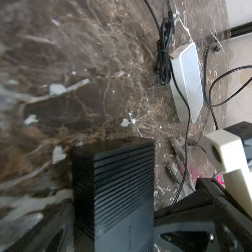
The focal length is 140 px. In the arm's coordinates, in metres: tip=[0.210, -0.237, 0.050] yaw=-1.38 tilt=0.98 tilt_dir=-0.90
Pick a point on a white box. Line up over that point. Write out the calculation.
White box: at (189, 80)
Going straight down, the gripper lands at: (125, 200)
Gap right in the picture ~ 0.138 m
Gap up in the picture ~ 0.105 m
Picture right, in the arm's axes = (cos(yaw), sin(yaw)) = (cos(-1.38), sin(-1.38)) = (0.190, -0.982)
Picture up, in the arm's axes = (-sin(yaw), cos(yaw)) = (0.982, 0.190)
Move = gap right * picture right + gap up * picture up = 0.138 * (0.190, -0.982) + 0.105 * (0.982, 0.190) = (0.129, -0.116) m
Target = tip + move = (0.210, -0.237) + (0.129, -0.116) = (0.339, -0.353) m
Length of the move = sqrt(0.129**2 + (-0.116)**2) = 0.173 m
Lined up before the move (within 0.02 m)? 0.173 >= 0.02, so no
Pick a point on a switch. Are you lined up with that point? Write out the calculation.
Switch: at (115, 185)
Going straight down, the gripper lands at: (125, 200)
Gap right in the picture ~ -0.009 m
Gap up in the picture ~ 0.014 m
Picture right, in the arm's axes = (cos(yaw), sin(yaw)) = (cos(-1.38), sin(-1.38)) = (0.190, -0.982)
Picture up, in the arm's axes = (-sin(yaw), cos(yaw)) = (0.982, 0.190)
Move = gap right * picture right + gap up * picture up = -0.009 * (0.190, -0.982) + 0.014 * (0.982, 0.190) = (0.012, 0.011) m
Target = tip + move = (0.210, -0.237) + (0.012, 0.011) = (0.222, -0.226) m
Length of the move = sqrt(0.012**2 + 0.011**2) = 0.016 m
Lined up (within 0.02 m)? 0.016 < 0.02, so yes
